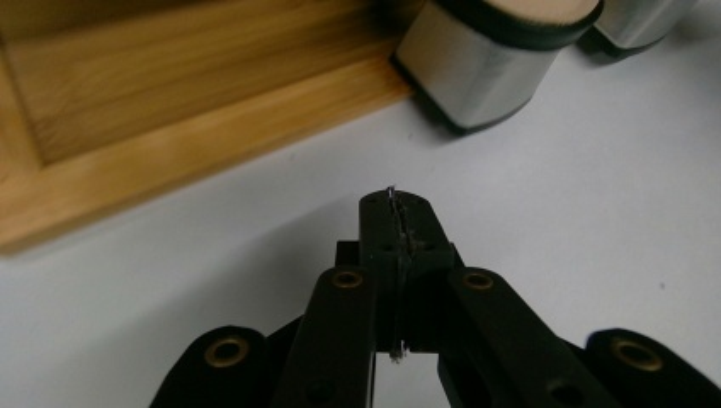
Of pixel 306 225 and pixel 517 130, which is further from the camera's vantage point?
pixel 517 130

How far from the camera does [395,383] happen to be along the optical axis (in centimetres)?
12.1

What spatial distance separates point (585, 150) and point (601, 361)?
153mm

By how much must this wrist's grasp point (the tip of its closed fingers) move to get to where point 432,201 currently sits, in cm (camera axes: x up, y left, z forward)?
(0.7, -2.0, 3.9)

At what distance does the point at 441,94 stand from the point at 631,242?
109mm

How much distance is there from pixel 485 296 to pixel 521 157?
12.2cm

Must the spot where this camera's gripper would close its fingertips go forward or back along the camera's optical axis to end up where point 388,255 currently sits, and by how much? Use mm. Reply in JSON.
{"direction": "back", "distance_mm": 34}

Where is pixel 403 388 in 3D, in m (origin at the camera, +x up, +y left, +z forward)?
(-0.061, -0.015, 0.121)

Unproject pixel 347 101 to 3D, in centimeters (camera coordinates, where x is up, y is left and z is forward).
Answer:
(4.2, 0.4, 15.1)

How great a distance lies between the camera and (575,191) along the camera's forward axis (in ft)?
0.549

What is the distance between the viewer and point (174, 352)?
113 mm

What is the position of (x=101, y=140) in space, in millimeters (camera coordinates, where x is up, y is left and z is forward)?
(22, 90, 128)

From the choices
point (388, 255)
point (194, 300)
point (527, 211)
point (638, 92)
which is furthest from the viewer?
point (638, 92)

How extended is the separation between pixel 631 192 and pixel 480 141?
0.078 metres

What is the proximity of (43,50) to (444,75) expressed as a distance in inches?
5.95

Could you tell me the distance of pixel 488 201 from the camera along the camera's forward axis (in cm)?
15.6

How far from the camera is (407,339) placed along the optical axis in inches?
3.21

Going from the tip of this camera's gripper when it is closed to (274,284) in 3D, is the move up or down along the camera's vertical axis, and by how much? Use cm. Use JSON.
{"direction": "down", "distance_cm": 2.1}

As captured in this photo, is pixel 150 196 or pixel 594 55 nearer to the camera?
pixel 150 196

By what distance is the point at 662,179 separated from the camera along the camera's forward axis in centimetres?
18.0

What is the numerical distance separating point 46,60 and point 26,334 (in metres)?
0.098

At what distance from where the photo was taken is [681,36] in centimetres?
23.1

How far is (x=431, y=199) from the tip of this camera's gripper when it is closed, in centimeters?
4.4

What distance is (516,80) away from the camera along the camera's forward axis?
133 mm

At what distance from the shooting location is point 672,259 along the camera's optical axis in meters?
0.163

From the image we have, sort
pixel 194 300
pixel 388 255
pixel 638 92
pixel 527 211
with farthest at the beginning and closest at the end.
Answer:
pixel 638 92
pixel 527 211
pixel 194 300
pixel 388 255

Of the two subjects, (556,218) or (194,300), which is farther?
(556,218)
